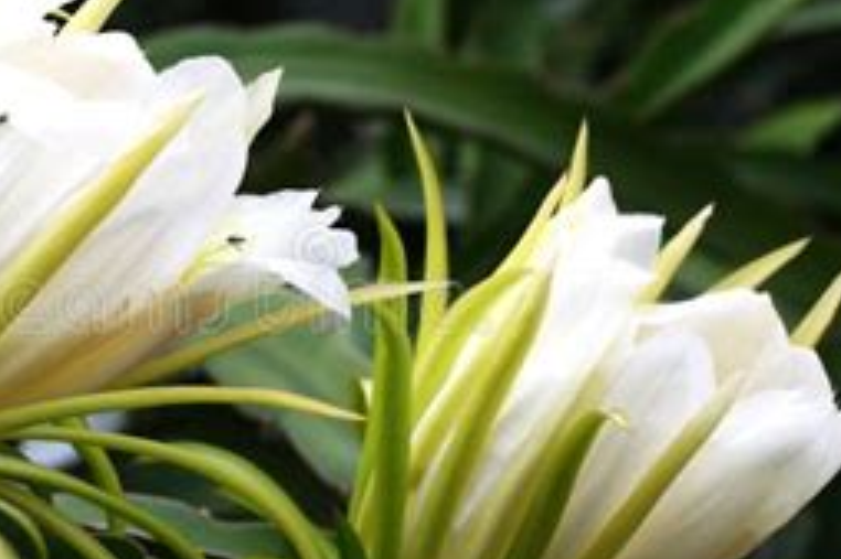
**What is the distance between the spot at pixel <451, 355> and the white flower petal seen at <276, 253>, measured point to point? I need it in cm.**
6.5 centimetres

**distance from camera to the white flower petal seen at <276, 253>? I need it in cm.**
89.2 centimetres

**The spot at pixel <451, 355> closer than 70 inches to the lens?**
yes

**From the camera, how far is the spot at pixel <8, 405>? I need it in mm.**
888 millimetres

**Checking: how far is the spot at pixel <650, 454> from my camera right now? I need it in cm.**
91.5 centimetres

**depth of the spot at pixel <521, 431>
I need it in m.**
0.921 metres

